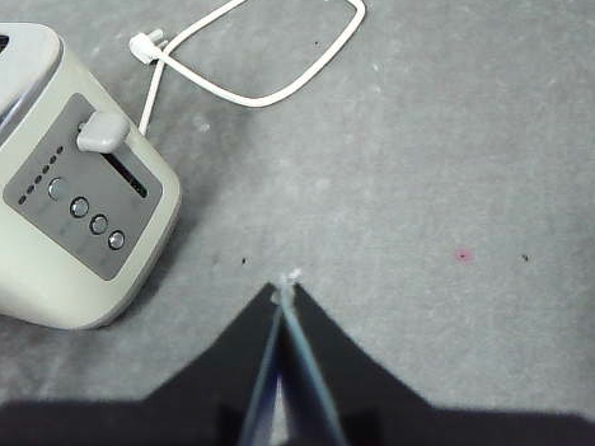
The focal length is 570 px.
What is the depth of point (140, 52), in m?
0.618
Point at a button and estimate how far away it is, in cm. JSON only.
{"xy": [80, 206], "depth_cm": 36.9}
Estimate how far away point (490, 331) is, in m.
0.337
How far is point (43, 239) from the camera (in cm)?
35.1
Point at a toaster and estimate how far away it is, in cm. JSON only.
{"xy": [23, 189], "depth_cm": 33.4}
